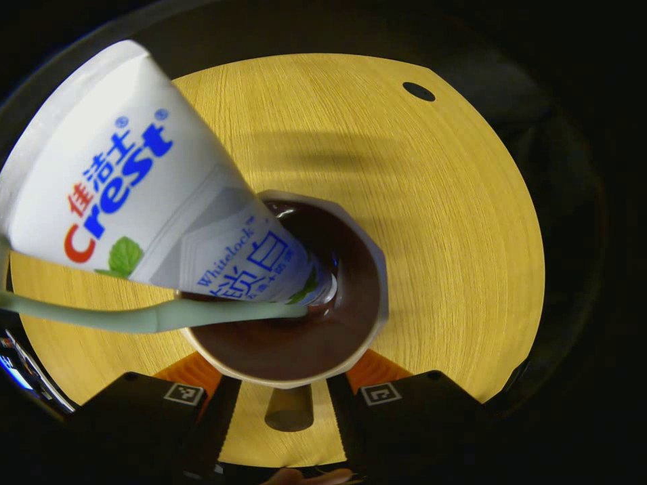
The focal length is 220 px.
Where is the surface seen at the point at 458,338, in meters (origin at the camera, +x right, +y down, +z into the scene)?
(0.183, 0.137, 0.217)

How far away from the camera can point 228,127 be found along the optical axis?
205mm

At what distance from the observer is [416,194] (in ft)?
0.79

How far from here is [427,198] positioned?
242 mm

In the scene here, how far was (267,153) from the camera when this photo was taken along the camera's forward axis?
0.699ft

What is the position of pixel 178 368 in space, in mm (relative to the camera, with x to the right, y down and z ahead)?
(-64, 67, 67)

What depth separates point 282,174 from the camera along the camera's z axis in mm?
214

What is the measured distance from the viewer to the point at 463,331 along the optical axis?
219 millimetres

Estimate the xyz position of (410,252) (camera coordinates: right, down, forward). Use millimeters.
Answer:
(95, 12, 224)

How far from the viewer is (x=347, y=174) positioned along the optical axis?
227mm

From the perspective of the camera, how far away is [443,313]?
21.9 centimetres

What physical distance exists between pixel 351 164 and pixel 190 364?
24.7 cm

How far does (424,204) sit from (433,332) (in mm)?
171

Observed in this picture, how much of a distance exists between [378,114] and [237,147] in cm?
19.1

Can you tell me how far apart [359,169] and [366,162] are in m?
0.01

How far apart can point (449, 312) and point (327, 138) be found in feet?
0.90

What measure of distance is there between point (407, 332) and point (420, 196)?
17.8 centimetres

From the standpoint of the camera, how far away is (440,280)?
22.5 cm
